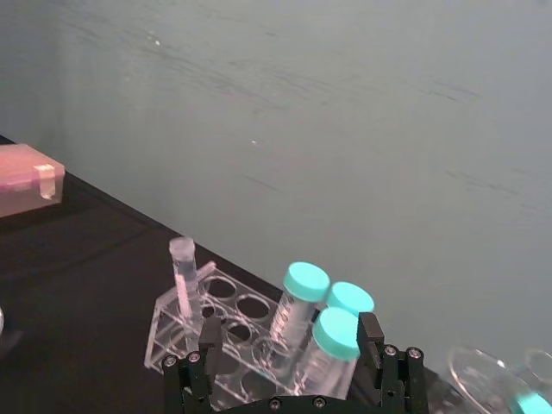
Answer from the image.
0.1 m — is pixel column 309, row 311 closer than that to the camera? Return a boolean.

false

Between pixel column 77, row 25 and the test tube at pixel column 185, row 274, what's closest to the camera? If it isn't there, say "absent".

Depth-wise, of pixel column 77, row 25 and the test tube at pixel column 185, row 274, the nearer is the test tube at pixel column 185, row 274.

